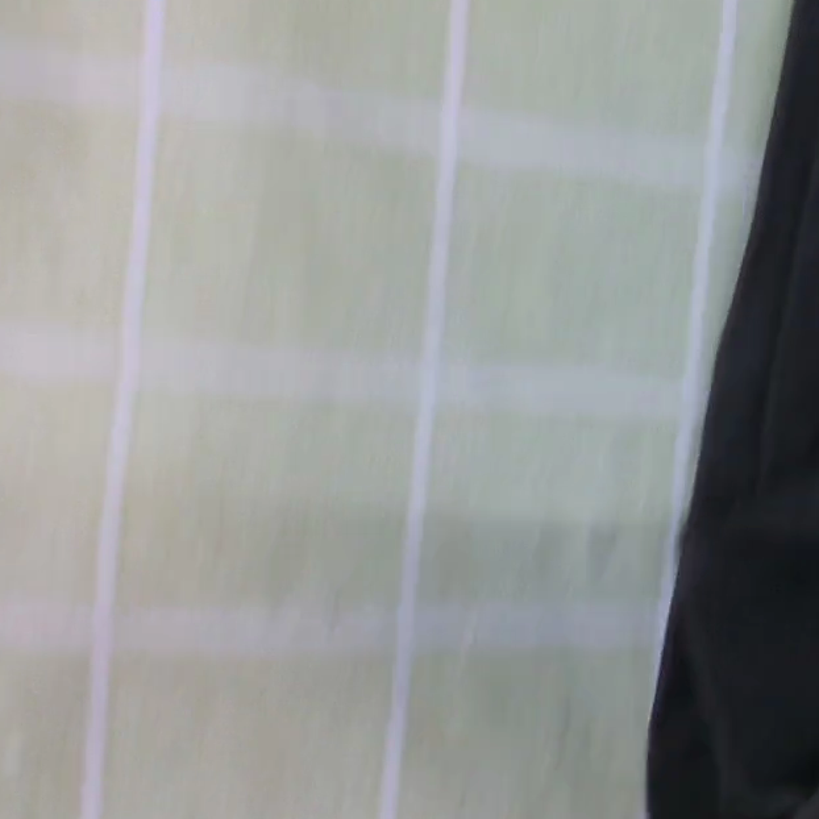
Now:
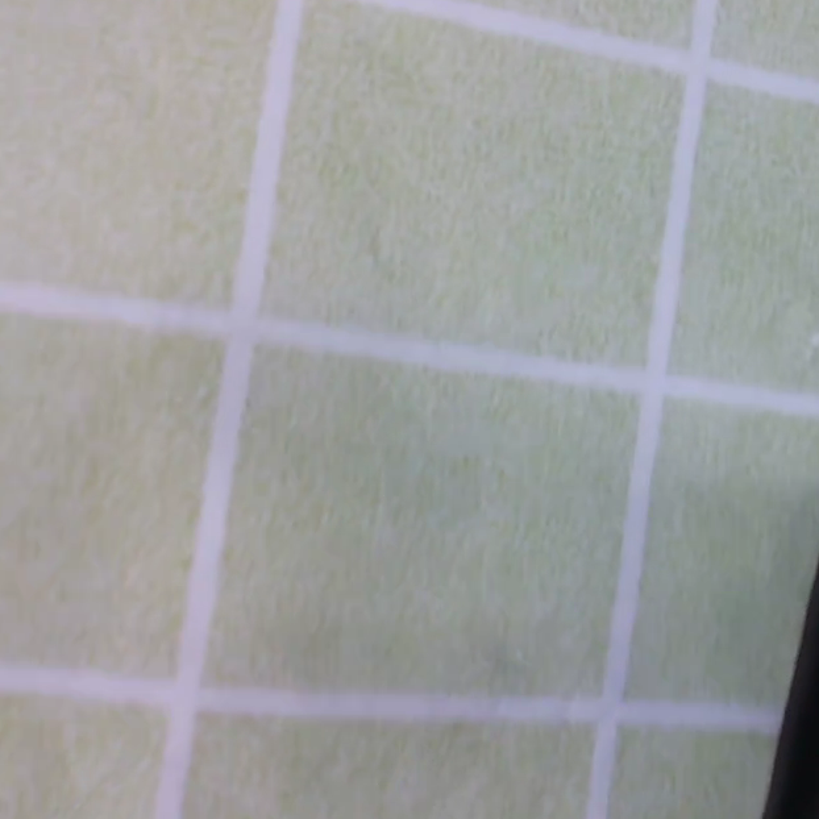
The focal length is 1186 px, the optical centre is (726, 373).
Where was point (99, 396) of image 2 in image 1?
out of view
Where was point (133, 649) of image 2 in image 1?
out of view
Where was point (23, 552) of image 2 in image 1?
out of view
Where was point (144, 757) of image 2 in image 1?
out of view
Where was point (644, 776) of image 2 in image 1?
out of view
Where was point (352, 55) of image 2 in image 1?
out of view
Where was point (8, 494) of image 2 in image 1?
out of view
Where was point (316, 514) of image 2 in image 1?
out of view
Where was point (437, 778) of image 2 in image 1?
out of view
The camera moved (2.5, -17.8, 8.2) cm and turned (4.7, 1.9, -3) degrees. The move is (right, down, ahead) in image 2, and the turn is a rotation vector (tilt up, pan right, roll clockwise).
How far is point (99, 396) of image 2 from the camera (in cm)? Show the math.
Match in image 1: out of view, so can't triangulate
Estimated depth: about 12.4 cm
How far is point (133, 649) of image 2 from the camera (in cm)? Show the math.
Match in image 1: out of view, so can't triangulate
Estimated depth: about 12.5 cm
